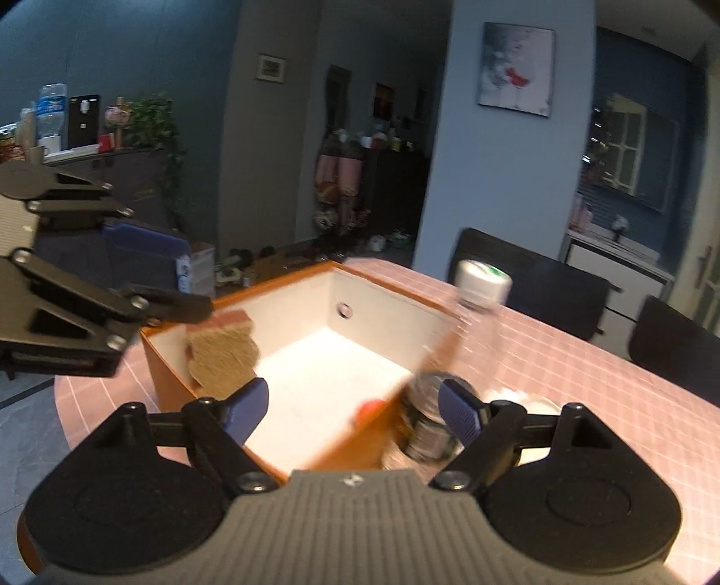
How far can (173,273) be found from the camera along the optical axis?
68.15 inches

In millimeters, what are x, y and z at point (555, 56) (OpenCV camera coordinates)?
(1118, -1376, 1255)

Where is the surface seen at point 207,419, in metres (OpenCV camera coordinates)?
(-0.040, 0.031, 0.081)

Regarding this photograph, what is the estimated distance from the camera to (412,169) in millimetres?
3357

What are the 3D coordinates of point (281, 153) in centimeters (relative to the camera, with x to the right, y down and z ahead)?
(-57.1, -115.5, 239.3)

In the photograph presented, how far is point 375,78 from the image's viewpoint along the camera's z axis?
281.0 cm

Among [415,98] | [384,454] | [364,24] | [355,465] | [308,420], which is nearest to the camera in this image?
[355,465]

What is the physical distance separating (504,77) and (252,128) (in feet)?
5.577

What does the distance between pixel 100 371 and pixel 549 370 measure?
598mm

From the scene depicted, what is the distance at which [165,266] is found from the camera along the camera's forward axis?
5.480 feet

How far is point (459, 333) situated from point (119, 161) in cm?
172.5

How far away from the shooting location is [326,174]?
283.0 centimetres

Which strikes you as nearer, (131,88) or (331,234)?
(131,88)

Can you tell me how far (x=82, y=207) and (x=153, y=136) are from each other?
1.679 metres

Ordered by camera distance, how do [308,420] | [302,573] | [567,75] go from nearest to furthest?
[302,573], [308,420], [567,75]

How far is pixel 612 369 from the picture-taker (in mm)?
518

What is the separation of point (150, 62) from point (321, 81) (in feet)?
4.771

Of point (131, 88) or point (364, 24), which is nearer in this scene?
point (131, 88)

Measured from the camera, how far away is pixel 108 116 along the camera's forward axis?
3.943 feet

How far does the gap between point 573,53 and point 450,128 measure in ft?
3.108

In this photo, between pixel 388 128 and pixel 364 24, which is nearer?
pixel 364 24

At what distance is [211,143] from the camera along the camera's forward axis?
6.252 ft

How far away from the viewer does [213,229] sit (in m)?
2.192
